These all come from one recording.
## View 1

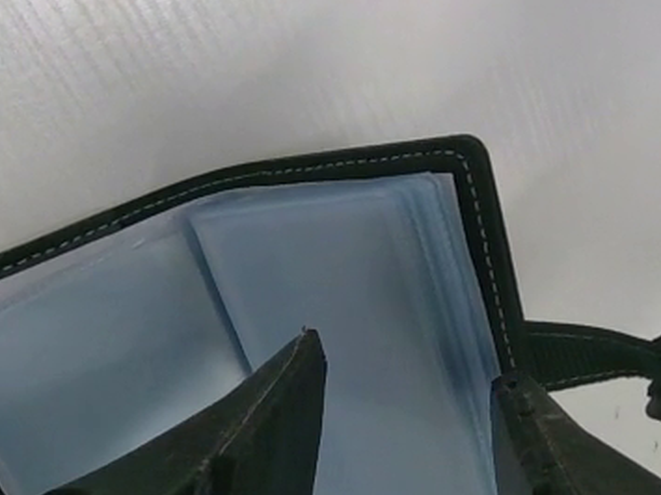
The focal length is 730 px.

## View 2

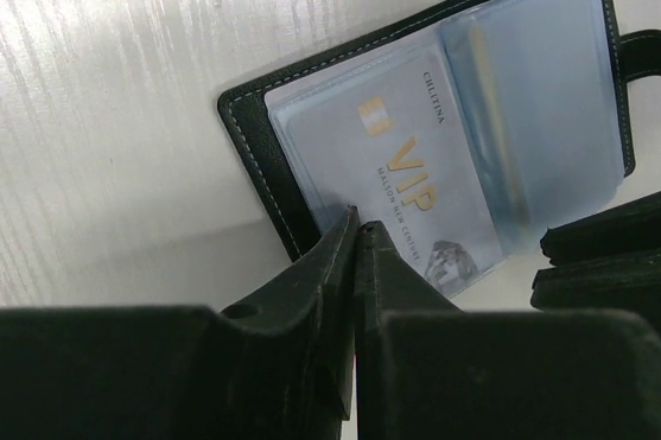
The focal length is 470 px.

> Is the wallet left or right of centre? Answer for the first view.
Left.
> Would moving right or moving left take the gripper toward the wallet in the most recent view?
Right.
